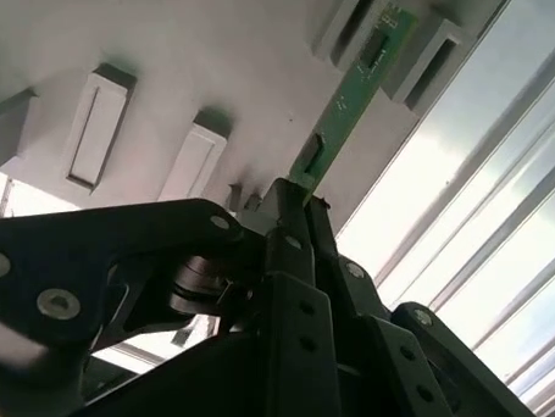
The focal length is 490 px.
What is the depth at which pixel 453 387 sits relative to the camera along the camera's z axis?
10.7 cm

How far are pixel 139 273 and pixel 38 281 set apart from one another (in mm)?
25

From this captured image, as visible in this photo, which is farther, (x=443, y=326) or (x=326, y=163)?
(x=326, y=163)

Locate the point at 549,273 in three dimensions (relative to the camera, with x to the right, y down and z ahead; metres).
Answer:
(0.151, 0.036, 0.269)

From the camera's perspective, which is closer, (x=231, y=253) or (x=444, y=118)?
(x=231, y=253)

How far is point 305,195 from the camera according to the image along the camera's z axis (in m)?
0.159

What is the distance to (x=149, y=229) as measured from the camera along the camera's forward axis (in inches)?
3.96

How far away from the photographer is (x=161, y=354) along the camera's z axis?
0.998 ft

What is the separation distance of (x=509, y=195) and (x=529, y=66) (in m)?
0.064

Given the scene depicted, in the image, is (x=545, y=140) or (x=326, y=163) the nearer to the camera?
(x=326, y=163)

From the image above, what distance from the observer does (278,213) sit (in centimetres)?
14.0

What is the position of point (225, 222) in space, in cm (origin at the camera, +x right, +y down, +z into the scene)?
(-1.3, 0.4, 12.1)

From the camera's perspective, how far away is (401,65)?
0.205 meters

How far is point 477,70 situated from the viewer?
0.218 meters

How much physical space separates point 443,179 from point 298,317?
17.6 cm

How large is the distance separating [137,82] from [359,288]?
0.145 metres

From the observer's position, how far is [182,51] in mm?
209

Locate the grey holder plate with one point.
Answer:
[177, 35]
